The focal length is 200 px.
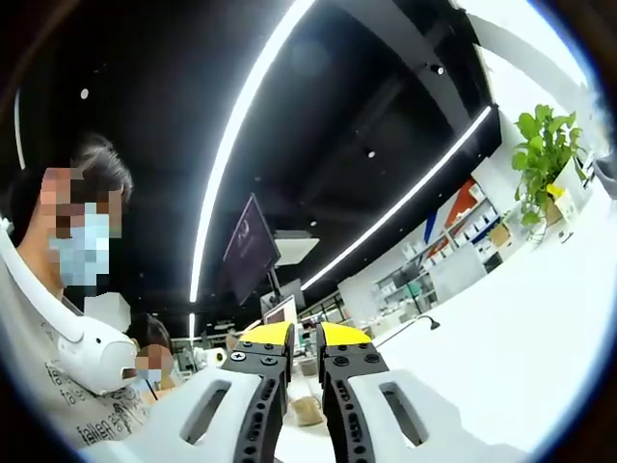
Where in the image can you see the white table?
(501,338)

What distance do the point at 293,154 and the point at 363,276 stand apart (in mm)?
4093

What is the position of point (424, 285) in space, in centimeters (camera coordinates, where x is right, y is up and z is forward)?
(317.1, -145.1, 463.6)

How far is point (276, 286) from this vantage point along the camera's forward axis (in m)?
1.054

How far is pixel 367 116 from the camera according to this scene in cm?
233.2

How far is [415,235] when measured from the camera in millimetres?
5272

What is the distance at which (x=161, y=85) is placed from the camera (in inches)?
48.65

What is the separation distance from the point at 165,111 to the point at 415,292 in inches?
190.71

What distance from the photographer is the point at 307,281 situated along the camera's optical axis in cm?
538.6

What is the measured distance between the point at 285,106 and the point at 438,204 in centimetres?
476.6

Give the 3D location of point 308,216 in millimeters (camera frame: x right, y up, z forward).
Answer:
(40, 255, 3668)

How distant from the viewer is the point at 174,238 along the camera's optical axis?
2.936 m

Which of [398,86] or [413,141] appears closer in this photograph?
[398,86]

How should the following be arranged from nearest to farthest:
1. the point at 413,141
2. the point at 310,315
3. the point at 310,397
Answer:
the point at 310,397 < the point at 413,141 < the point at 310,315

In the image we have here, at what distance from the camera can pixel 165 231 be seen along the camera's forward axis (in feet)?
8.983

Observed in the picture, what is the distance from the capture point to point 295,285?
2279mm

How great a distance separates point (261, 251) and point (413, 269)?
12.394 ft

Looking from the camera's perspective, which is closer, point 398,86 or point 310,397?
point 310,397
